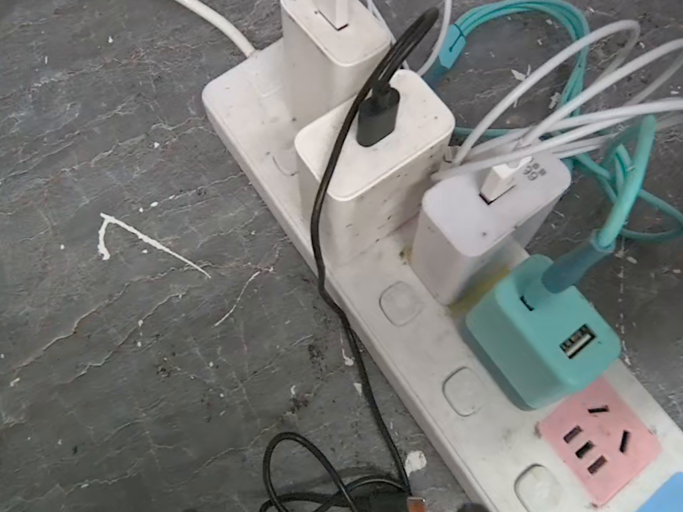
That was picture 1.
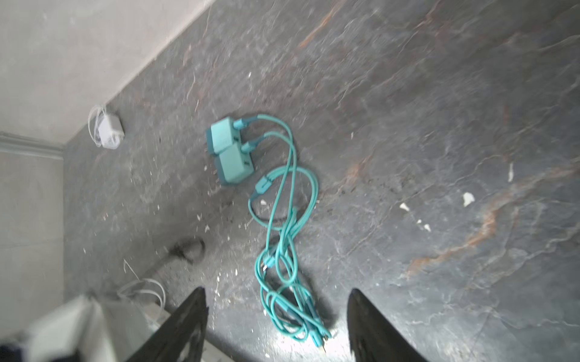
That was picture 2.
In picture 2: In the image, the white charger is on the left.
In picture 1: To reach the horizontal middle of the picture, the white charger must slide left.
